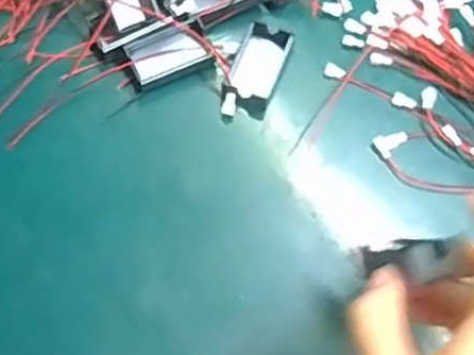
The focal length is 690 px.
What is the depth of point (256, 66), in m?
0.43
